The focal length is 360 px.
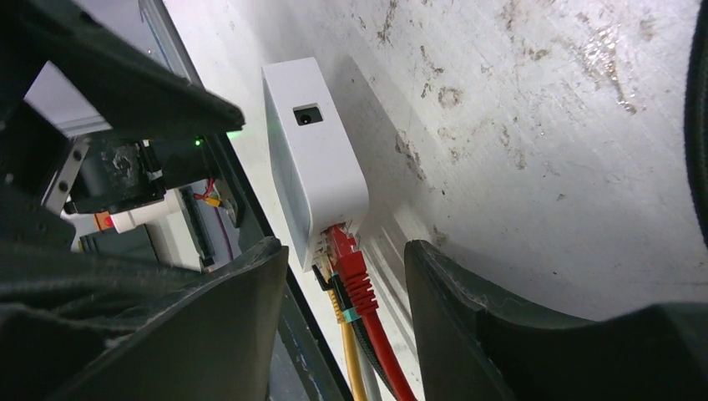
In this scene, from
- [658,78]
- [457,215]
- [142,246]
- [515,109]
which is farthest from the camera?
[142,246]

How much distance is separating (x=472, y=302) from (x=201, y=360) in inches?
2.22

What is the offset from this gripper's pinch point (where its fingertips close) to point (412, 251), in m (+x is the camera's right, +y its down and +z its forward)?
(0.025, 0.001, -0.016)

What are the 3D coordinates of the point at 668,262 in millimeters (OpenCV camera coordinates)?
(73, 14, 82)

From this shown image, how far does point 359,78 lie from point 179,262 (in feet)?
7.893

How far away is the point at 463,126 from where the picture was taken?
119mm

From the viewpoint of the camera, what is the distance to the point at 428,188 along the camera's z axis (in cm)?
14.4

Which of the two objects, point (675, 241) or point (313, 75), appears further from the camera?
point (313, 75)

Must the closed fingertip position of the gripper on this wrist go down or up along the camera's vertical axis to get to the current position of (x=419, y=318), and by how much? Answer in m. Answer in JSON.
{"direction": "down", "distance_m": 0.021}

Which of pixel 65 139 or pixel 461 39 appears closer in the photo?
pixel 461 39

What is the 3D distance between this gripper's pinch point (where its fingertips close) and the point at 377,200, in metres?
0.037

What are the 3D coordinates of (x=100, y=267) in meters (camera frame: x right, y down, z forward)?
(-0.089, 0.024, 0.127)

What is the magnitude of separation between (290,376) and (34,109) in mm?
450

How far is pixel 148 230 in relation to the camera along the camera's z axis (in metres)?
2.280

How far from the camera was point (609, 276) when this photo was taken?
95 mm

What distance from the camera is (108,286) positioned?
131mm

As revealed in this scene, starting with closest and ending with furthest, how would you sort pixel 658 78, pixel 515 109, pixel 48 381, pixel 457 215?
pixel 48 381 → pixel 658 78 → pixel 515 109 → pixel 457 215

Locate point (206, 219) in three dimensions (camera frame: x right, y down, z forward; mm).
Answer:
(-280, 37, 699)

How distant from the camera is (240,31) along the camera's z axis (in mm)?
258

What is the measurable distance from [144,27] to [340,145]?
2.007 feet

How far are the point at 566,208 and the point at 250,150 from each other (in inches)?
11.10

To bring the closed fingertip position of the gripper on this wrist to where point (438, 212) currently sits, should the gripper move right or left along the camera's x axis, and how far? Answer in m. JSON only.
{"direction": "right", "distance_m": 0.038}

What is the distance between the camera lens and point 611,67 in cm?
8.0

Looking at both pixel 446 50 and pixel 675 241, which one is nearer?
pixel 675 241

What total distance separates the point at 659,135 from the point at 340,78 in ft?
0.414

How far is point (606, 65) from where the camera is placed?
80mm

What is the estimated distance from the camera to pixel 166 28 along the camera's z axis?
46.0 centimetres
